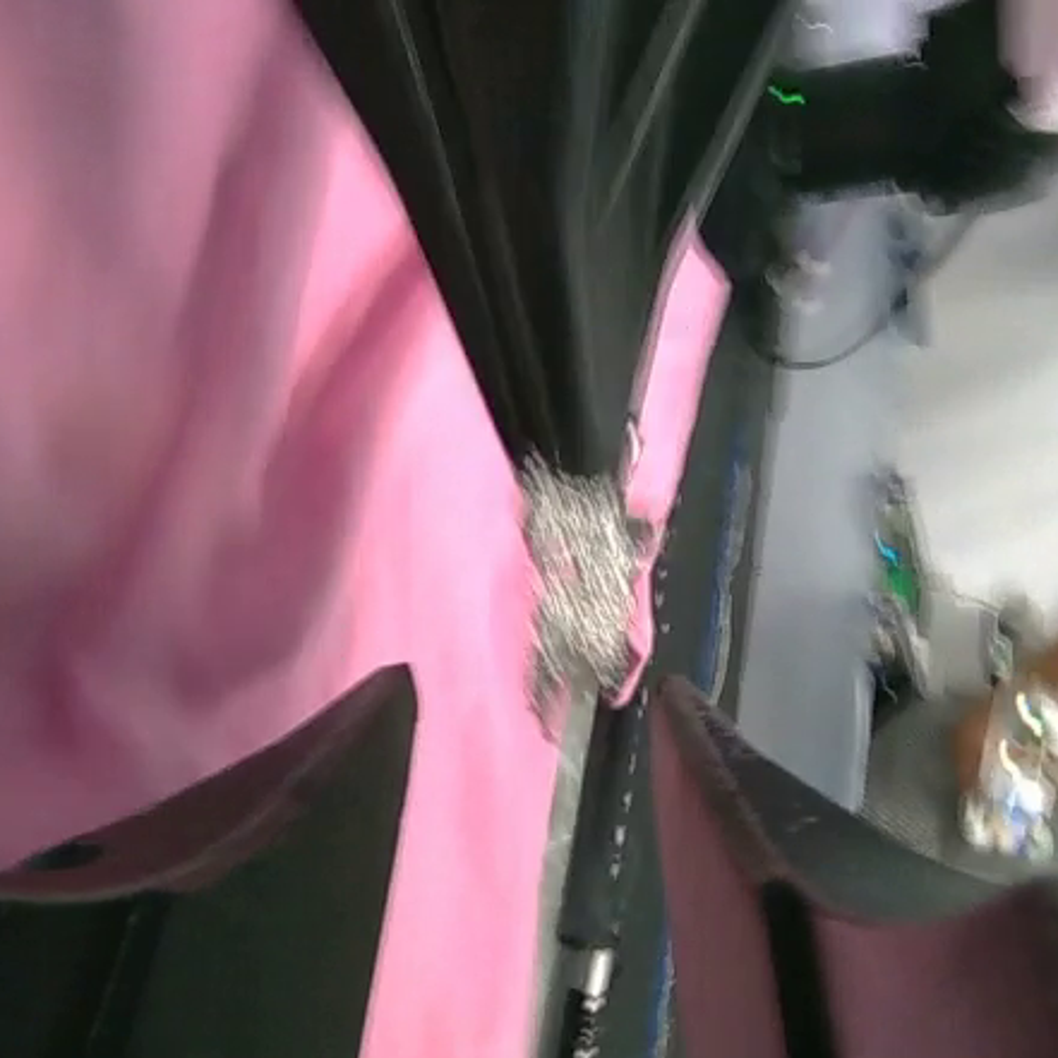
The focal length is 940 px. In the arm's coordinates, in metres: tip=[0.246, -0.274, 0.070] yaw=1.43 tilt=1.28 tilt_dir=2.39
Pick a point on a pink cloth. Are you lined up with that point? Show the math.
Pink cloth: pixel (157, 469)
Spot straight below the gripper: (265, 676)
Gap right in the image ≈ -0.025 m
Gap up in the image ≈ 0.036 m
Image right, in the arm's axes = (cos(yaw), sin(yaw)) = (cos(1.43), sin(1.43)) = (0.140, 0.990)
Image up, in the arm's axes = (-sin(yaw), cos(yaw)) = (-0.990, 0.140)
Move = gap right × image right + gap up × image up = -0.025 × (0.140, 0.990) + 0.036 × (-0.990, 0.140) = (-0.039, -0.020) m
Goal = tip + move = (0.246, -0.274) + (-0.039, -0.020) = (0.207, -0.294) m
Distance to move = √((-0.039)² + (-0.020)²) = 0.044 m
Lined up (within 0.02 m)? 0.044 ≥ 0.02, so no
